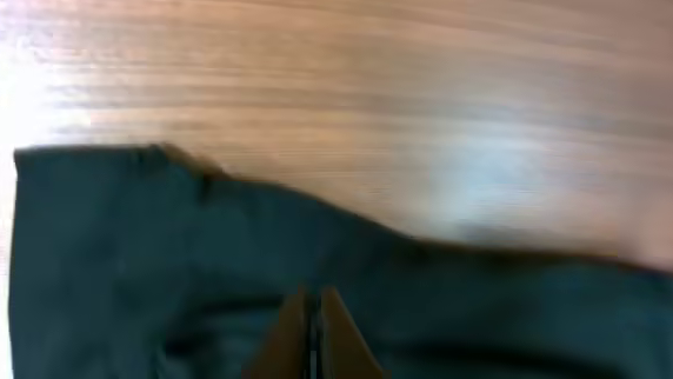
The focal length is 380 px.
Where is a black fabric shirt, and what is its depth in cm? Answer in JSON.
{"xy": [166, 251], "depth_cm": 23.9}
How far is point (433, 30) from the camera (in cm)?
25.6
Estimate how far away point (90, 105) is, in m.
0.213
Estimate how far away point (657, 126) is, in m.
0.315
